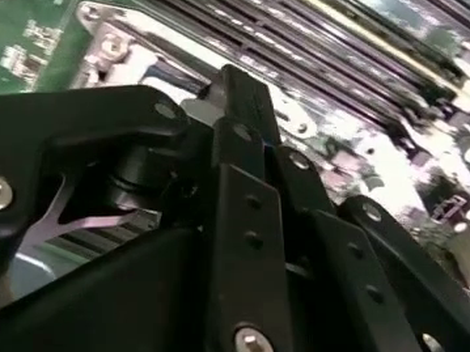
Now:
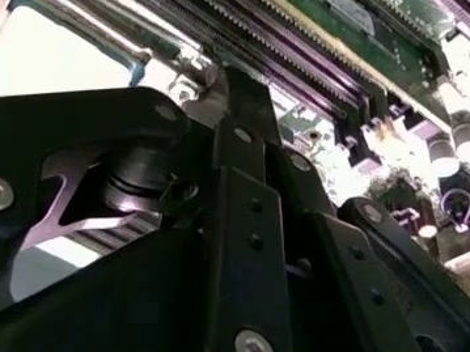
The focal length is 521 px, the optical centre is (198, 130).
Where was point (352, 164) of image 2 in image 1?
[411, 162]
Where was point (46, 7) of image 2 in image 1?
[166, 76]
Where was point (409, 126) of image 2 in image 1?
[448, 119]
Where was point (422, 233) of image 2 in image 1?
[469, 217]
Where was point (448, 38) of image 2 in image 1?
[458, 55]
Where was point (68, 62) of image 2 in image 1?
hidden
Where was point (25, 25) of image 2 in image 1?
hidden
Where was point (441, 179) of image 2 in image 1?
out of view
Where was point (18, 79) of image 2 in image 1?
hidden
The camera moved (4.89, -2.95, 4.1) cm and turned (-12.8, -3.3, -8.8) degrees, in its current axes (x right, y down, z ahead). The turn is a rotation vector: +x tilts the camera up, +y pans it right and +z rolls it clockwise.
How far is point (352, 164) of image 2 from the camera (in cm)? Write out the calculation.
Match in image 1: (411, 162)
Lens distortion: small
With the camera's turn undone = (411, 162) rotated by (12.8, 3.3, 8.8) degrees = (449, 80)
Disparity in x = 449 - 352 = 97 px
Pixels from centre = 449 - 198 = 251 px
Depth = (focal length * move right - pixels from centre * move ahead) / disparity = (521 * 4.89 - 251 * 4.1) / 97 = (2547.69 - 1029.1) / 97 = 1518.59 / 97 = 15.7 cm
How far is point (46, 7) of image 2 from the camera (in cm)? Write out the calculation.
Match in image 1: (166, 76)
Lens distortion: small
With the camera's turn undone = (166, 76) rotated by (12.8, 3.3, 8.8) degrees = (214, -48)
Disparity in x = 214 - 46 = 168 px
Pixels from centre = 214 - 198 = 16 px
Depth = (focal length * move right - pixels from centre * move ahead) / disparity = (521 * 4.89 - 16 * 4.1) / 168 = (2547.69 - 65.6) / 168 = 2482.09 / 168 = 14.8 cm
